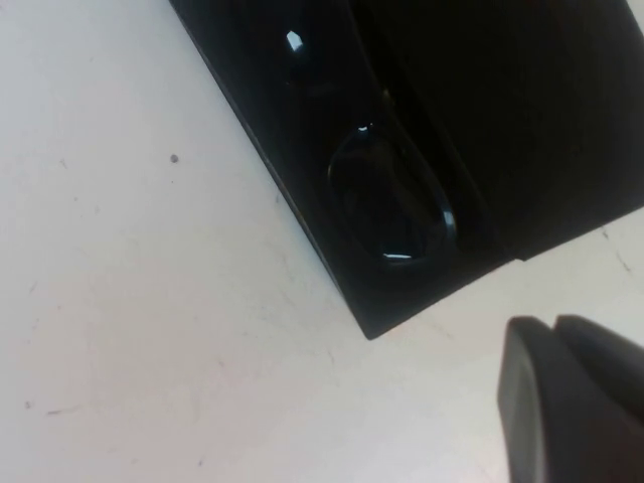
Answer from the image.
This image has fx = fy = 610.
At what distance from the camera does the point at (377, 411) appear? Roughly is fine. 270 mm.
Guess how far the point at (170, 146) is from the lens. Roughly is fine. 260 mm.
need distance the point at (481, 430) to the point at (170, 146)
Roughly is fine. 184 mm.
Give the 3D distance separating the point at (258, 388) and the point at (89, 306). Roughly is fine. 82 mm.
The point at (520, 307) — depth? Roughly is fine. 265 mm.
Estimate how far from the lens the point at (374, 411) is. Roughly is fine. 270 mm.
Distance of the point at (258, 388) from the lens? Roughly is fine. 269 mm.
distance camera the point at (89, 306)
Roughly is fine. 267 mm.
